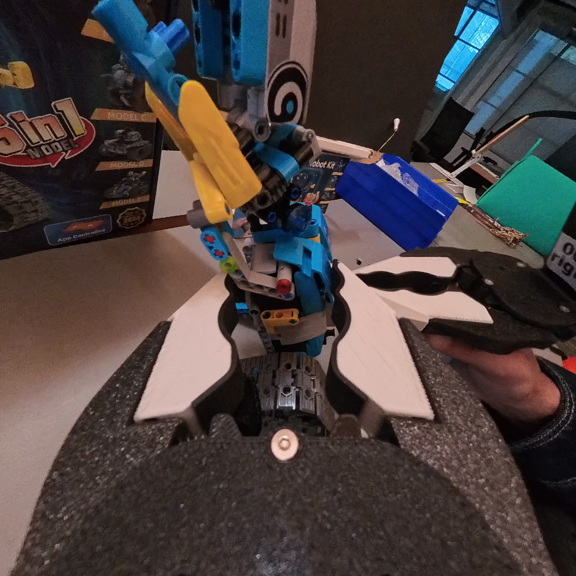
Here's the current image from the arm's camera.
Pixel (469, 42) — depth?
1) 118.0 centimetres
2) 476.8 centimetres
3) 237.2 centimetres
2
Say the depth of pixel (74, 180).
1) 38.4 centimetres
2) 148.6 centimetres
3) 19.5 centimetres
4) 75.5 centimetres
3
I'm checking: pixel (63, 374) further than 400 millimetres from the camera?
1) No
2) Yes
1
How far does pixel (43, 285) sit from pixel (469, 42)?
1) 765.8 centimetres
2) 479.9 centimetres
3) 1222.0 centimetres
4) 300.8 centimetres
1
